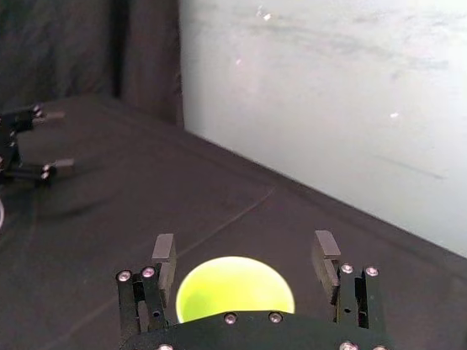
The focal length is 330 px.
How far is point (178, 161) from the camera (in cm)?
52.9
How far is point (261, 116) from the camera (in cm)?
84.1
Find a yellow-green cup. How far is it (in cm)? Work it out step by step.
Pixel: (235, 290)
Edge pixels: (177, 292), (286, 282)
Apparent span = sqrt((286 - 177)^2 + (292 - 282)^2) = 109 px
Physical span ≈ 6.4 cm
Distance = focal length * physical span / apparent span = 330 * 6.4 / 109 = 19.4 cm
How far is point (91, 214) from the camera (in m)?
0.41
